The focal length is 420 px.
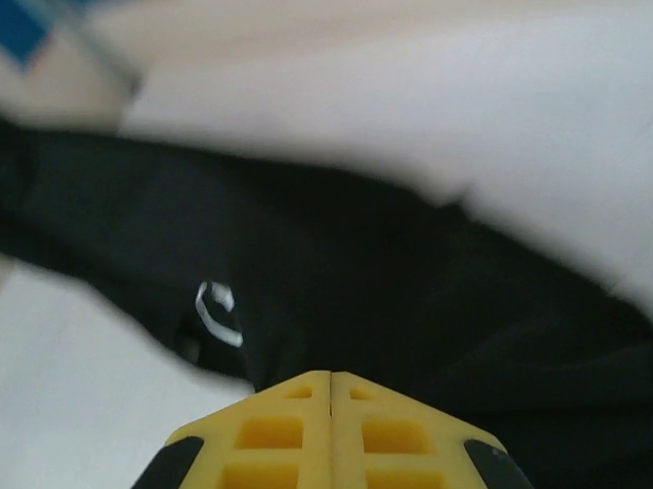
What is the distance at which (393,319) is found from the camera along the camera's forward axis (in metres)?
0.299

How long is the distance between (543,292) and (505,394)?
8.2 cm

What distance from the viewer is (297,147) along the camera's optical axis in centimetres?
48.7

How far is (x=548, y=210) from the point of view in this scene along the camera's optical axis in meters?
0.327

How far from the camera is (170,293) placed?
363mm

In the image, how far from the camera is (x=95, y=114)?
2.603 feet

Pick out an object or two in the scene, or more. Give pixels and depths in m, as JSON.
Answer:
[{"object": "black cloth", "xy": [414, 287], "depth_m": 0.315}]

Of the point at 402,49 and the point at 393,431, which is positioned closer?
the point at 393,431

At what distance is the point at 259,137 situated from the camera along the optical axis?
52.6 cm

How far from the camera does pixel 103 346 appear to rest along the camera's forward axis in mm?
458

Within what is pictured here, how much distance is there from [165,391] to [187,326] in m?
0.073

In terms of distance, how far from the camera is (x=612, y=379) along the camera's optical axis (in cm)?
24.5

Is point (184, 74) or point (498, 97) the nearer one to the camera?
point (498, 97)

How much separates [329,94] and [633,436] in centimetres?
44.0

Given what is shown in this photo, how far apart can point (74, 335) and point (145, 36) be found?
0.524 metres

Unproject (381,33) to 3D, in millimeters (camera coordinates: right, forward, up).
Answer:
(71, 528, 271)

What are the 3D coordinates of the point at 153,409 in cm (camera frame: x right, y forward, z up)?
(-16.2, 38.8, -15.5)

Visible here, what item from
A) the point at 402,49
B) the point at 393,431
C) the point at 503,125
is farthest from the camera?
the point at 402,49
